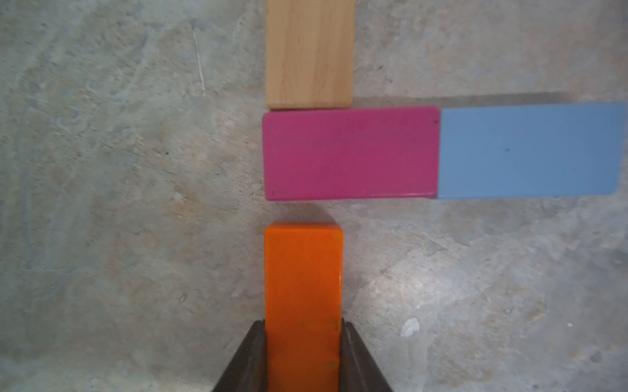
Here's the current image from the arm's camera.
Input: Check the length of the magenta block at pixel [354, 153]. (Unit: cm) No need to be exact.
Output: 6 centimetres
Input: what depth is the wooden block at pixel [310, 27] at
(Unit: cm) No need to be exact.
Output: 8 centimetres
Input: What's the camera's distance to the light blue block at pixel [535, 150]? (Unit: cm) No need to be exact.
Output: 8 centimetres
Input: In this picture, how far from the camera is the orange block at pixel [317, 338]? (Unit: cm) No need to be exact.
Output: 8 centimetres
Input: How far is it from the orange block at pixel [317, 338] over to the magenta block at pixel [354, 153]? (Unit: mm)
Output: 65 millimetres
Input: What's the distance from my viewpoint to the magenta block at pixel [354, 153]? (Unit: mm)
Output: 80 millimetres
